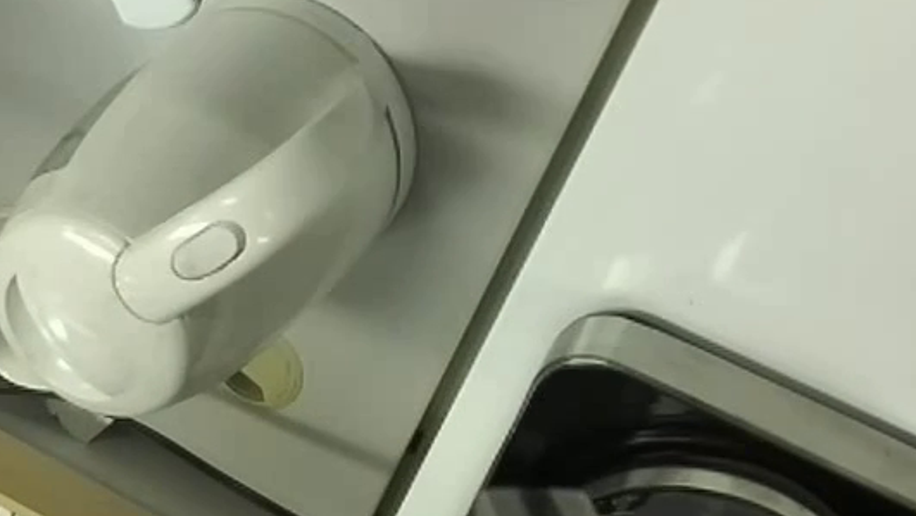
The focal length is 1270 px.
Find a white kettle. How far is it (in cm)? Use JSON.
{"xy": [200, 213], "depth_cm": 53.6}
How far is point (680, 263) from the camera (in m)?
0.527
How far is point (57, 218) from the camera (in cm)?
55.2
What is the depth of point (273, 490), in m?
0.896
